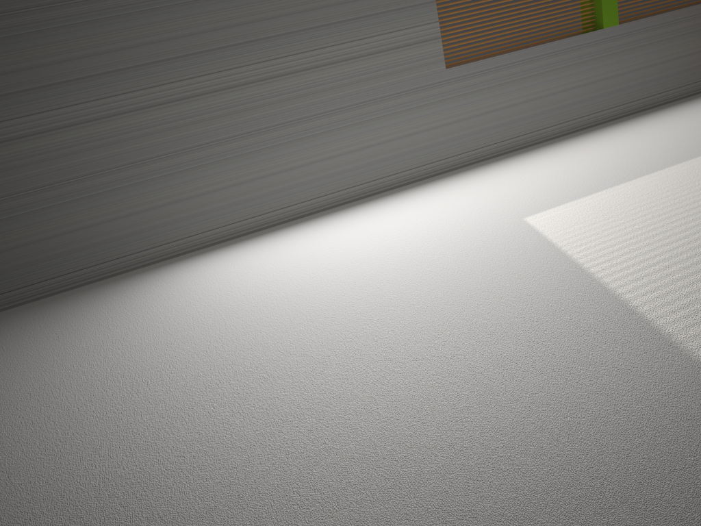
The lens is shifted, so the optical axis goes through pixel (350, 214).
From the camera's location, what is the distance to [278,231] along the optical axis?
11.8 feet

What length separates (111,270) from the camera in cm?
342

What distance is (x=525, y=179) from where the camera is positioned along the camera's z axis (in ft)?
11.7

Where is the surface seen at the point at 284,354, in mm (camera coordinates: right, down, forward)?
(-244, 517, 2237)

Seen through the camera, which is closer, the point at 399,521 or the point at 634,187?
the point at 399,521

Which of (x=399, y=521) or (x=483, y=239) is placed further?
(x=483, y=239)

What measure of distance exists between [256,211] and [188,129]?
624 millimetres

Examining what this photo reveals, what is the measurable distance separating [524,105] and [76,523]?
11.6 ft

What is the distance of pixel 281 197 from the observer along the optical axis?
368 cm

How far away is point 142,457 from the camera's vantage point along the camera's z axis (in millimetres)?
1833

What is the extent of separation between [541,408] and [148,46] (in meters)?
2.65

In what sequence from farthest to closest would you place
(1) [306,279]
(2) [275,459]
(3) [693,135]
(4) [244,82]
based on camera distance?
(3) [693,135]
(4) [244,82]
(1) [306,279]
(2) [275,459]

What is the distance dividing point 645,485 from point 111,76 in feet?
9.75

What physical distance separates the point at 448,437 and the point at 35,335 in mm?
2135

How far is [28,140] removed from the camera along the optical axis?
10.2 ft

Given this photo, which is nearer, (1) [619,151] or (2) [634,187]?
(2) [634,187]

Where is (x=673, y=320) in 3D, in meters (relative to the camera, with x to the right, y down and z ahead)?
(1.04, 0.34, 1.94)

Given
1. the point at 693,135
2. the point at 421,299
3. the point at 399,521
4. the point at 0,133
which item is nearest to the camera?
the point at 399,521

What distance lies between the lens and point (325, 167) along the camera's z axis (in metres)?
3.73

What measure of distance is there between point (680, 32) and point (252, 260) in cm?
359

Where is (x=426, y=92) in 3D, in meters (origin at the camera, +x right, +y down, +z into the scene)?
(0.49, -0.78, 3.86)

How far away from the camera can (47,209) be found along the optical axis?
3.23 m

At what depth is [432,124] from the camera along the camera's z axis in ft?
12.9
